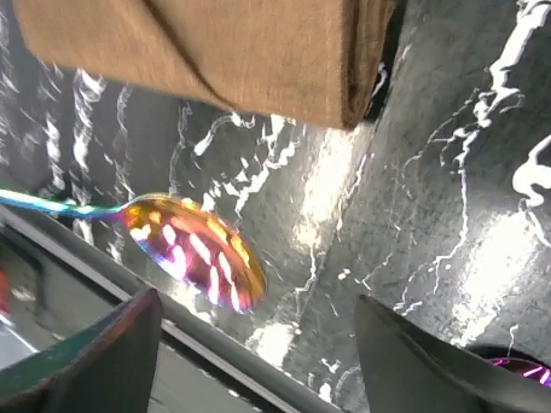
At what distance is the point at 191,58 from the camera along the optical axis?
0.256 metres

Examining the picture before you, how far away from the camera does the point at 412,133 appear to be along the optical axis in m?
0.231

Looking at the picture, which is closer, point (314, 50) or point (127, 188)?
point (314, 50)

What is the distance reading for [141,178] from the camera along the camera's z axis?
1.093ft

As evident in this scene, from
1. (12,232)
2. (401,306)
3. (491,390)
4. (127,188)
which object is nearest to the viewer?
(491,390)

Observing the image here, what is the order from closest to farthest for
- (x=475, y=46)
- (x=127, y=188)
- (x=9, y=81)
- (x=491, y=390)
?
(x=491, y=390), (x=475, y=46), (x=127, y=188), (x=9, y=81)

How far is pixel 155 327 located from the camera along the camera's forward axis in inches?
5.48

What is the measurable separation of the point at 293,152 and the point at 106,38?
13.1 cm

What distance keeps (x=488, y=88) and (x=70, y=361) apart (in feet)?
0.647

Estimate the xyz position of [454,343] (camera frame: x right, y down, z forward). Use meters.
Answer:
(0.094, 0.072, 0.246)

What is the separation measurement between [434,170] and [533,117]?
4.6 cm

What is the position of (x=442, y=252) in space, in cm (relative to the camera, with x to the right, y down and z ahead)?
(8.4, 2.4, 23.8)

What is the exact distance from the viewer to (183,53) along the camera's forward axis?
0.847ft

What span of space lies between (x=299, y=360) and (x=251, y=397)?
61 millimetres

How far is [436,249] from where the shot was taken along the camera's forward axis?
0.239 m

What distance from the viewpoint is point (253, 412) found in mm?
335

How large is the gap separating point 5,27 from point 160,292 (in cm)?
23.8

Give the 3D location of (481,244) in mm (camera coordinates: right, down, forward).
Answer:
(98, 18, 228)

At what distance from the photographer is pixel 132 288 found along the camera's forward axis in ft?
1.224

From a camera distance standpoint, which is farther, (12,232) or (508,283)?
(12,232)

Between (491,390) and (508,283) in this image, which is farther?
(508,283)

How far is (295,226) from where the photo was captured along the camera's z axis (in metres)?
0.279

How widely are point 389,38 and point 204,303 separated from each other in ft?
0.685
